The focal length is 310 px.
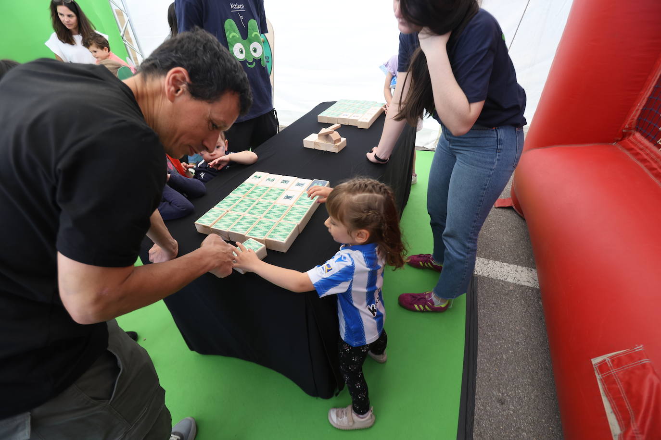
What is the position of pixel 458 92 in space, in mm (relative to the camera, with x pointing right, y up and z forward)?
(448, 448, 1069)

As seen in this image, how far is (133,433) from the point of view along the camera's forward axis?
93cm

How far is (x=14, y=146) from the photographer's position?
0.54 m

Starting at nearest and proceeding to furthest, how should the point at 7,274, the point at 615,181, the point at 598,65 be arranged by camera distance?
1. the point at 7,274
2. the point at 615,181
3. the point at 598,65

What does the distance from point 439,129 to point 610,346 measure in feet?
11.6

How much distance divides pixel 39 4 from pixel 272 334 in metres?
5.60

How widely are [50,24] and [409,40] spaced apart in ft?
17.8

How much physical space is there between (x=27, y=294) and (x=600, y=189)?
2.20m

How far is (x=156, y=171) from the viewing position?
62cm

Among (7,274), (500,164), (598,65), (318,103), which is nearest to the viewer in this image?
(7,274)

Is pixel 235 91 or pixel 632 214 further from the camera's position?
pixel 632 214

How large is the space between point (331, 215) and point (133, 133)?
66 cm

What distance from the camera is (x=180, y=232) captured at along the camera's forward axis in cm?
126

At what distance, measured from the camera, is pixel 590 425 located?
1.09 meters

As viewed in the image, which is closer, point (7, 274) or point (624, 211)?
point (7, 274)

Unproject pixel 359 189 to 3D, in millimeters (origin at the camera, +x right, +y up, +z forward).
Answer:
(104, 110, 1086)

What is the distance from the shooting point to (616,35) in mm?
1737

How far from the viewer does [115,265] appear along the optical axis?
0.60m

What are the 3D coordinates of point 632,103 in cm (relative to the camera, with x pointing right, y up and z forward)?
(179, 69, 181)

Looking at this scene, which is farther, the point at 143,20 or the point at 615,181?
the point at 143,20

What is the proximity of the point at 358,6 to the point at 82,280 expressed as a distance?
13.5 feet

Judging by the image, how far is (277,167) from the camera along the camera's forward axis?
175 cm

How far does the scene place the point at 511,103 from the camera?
1.21m
